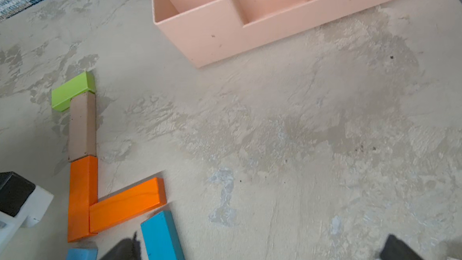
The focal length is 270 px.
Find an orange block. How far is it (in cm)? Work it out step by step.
Position in the image: (143, 197)
Edges: (89, 220), (164, 189)
Size in pixels = √((164 − 89)² + (220 − 189)²) = 81 px
True size ≈ 9.6 cm
Depth = focal length × true size ÷ size in pixels = 270 × 9.6 ÷ 81 = 32.0 cm
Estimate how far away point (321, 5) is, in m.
0.298
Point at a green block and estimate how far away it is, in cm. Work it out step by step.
Position in the image: (80, 83)
Edges: (51, 104), (94, 79)
Size in pixels = √((94 − 51)² + (104 − 79)²) = 50 px
True size ≈ 6.8 cm
Depth = focal length × true size ÷ size in pixels = 270 × 6.8 ÷ 50 = 36.7 cm
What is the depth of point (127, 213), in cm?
29.8
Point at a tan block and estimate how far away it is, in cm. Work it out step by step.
Position in the image: (83, 110)
Edges: (82, 93), (82, 157)
Size in pixels = 157 − 93 = 64 px
True size ≈ 8.8 cm
Depth = focal length × true size ÷ size in pixels = 270 × 8.8 ÷ 64 = 37.1 cm
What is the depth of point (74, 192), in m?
0.326
